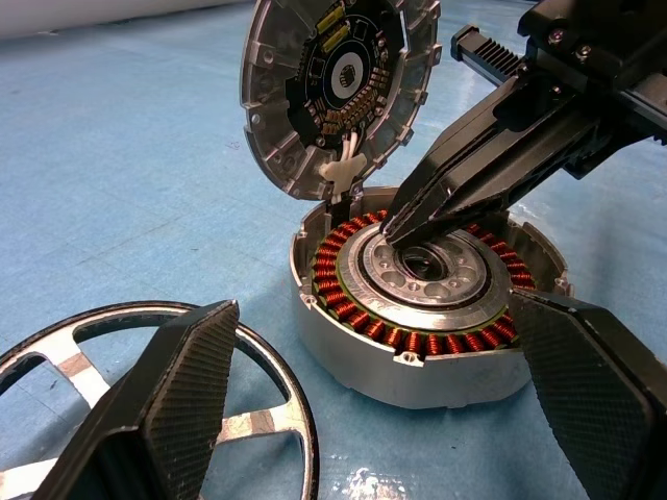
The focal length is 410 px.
**please estimate depth for pixel (513, 227)
I need it in centimeters. Number only.**
15.5

**From the camera's point of view, is the motor housing located at (417, 314) more than 9.6 centimeters away? Return a boolean.**
true

**what depth is pixel (268, 31) at
I need it in centimeters. Number only.**
10.4

**Judge whether pixel (570, 55) lies more than 8 centimeters away from the camera. Return a boolean.**
true

